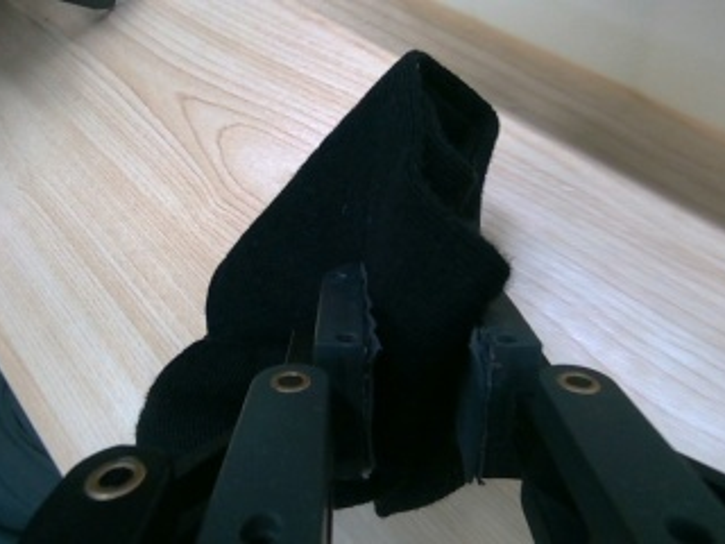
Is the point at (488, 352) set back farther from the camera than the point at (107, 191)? no
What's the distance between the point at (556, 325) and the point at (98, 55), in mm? 233
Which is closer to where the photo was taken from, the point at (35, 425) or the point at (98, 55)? point at (35, 425)
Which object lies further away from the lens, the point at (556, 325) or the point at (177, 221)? point at (177, 221)
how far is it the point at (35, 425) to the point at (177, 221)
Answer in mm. 90
